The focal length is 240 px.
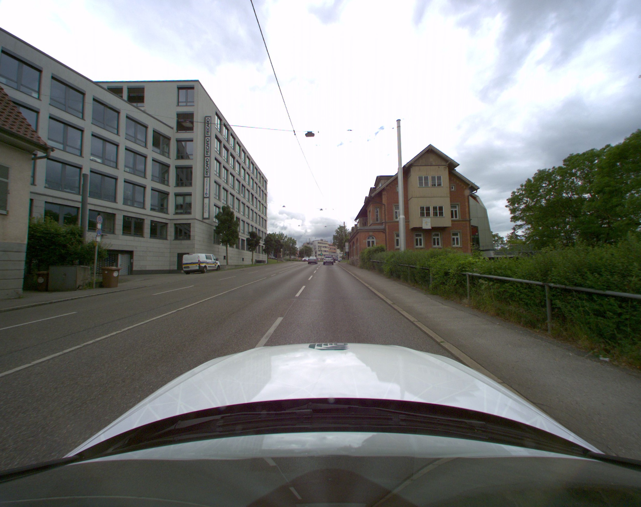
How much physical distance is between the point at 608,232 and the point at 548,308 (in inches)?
2029

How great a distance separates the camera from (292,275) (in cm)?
1861

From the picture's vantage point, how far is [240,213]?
4428cm

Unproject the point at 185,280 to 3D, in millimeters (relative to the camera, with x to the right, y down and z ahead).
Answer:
(-9982, 2003, 17174)

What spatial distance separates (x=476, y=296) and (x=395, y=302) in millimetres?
2112

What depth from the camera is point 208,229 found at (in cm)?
3223

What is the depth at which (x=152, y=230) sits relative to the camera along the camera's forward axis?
2809cm

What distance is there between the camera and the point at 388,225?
94.3 feet

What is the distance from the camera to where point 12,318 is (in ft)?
21.3

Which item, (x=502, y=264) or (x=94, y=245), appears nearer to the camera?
(x=502, y=264)

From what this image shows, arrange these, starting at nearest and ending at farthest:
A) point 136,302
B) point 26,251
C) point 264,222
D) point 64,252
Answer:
point 136,302 < point 26,251 < point 64,252 < point 264,222

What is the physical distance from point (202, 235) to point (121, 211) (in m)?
8.32

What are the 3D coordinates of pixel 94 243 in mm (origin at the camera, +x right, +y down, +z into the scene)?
(-11767, -413, 12267)

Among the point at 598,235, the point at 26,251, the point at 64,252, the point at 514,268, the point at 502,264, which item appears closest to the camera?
the point at 514,268

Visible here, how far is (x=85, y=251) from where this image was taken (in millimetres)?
12040

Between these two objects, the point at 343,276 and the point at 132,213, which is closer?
the point at 343,276

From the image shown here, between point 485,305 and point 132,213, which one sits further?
point 132,213

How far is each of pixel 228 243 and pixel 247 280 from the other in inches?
799

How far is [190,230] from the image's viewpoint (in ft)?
113

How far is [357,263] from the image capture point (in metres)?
30.8

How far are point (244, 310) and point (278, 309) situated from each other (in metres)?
0.93

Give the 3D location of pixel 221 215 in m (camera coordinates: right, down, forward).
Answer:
(-14.13, -4.87, 32.72)

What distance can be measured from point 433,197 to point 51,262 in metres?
31.1
